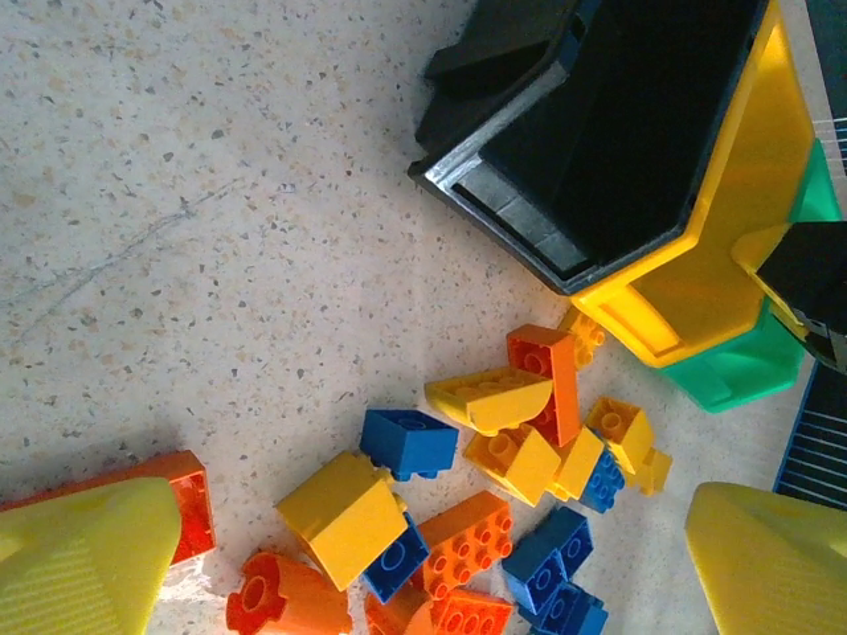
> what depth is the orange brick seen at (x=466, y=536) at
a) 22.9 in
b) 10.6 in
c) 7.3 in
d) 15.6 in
b) 10.6 in
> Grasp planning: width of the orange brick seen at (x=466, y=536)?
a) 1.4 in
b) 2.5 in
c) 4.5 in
a) 1.4 in
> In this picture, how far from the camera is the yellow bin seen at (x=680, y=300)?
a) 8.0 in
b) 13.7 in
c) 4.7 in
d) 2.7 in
b) 13.7 in
